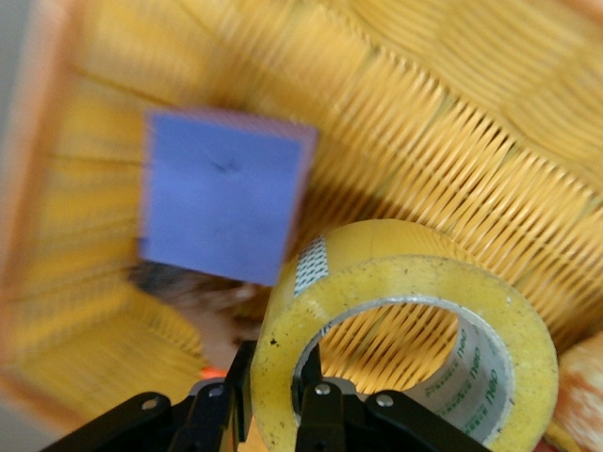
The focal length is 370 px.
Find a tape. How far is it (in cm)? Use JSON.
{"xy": [493, 388], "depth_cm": 13.9}
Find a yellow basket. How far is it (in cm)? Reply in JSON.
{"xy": [455, 110], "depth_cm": 16.5}
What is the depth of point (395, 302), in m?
0.12
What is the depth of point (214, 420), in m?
0.10
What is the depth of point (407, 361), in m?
0.21
